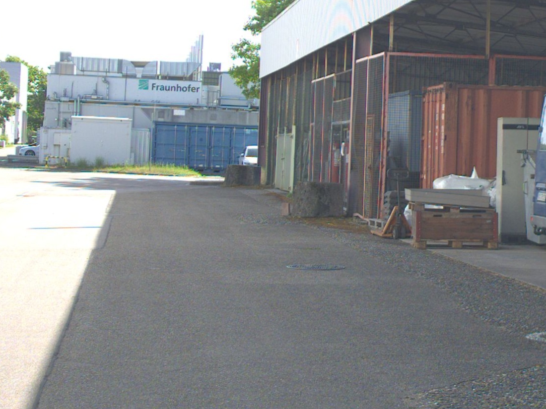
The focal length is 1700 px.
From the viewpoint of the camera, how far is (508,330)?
1433 cm

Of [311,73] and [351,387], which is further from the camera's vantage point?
[311,73]

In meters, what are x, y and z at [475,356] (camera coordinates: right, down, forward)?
(1.48, 1.10, 12.39)

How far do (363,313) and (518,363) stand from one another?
11.4 feet

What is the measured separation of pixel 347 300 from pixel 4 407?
7253mm

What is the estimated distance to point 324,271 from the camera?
20.2 metres

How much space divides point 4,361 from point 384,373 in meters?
2.60

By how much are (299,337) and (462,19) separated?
3415cm

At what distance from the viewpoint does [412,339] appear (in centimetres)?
1344

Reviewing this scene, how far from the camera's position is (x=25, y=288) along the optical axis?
57.5ft

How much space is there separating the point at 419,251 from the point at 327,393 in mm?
14002

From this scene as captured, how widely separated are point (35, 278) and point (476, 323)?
19.2 ft

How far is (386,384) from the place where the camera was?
428 inches

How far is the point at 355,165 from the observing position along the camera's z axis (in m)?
39.6

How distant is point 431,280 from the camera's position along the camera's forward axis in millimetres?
19324

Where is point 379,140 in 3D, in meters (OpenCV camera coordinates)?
(2.22, -1.33, 35.32)

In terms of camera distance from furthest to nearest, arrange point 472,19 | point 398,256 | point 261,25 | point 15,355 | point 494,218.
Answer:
1. point 261,25
2. point 472,19
3. point 494,218
4. point 398,256
5. point 15,355

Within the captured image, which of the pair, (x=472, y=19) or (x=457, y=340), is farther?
(x=472, y=19)

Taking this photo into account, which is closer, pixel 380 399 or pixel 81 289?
pixel 380 399

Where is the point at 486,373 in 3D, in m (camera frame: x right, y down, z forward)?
(1.44, 1.14, 11.47)

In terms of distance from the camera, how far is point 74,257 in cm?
2225

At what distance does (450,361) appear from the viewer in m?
12.0

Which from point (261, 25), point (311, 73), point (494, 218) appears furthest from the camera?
point (261, 25)
